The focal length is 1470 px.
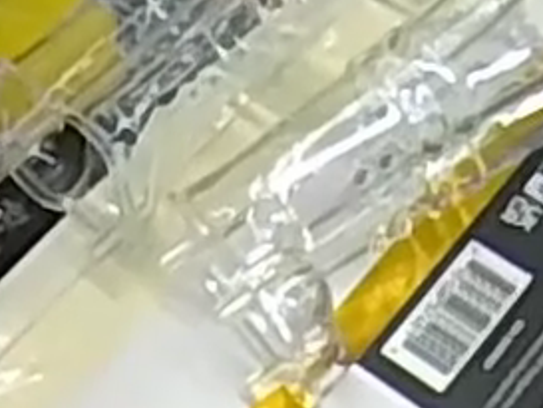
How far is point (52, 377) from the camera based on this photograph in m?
0.386

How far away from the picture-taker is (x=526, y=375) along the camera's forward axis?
15.17 inches

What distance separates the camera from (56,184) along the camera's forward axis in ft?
1.350

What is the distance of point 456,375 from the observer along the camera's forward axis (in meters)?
0.385

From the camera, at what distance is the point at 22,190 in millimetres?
409

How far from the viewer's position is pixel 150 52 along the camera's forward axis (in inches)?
15.75

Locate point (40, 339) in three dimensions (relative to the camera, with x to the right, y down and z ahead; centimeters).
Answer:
(-6.2, 3.6, 39.2)

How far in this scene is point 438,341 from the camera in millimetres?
390

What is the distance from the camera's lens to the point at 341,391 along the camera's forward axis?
38.2 cm

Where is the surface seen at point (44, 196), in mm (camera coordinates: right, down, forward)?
(-64, -2, 410)

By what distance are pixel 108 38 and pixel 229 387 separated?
0.101 meters

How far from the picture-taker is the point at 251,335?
0.389m

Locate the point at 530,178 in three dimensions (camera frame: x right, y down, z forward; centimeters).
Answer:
(7.2, -0.7, 41.5)
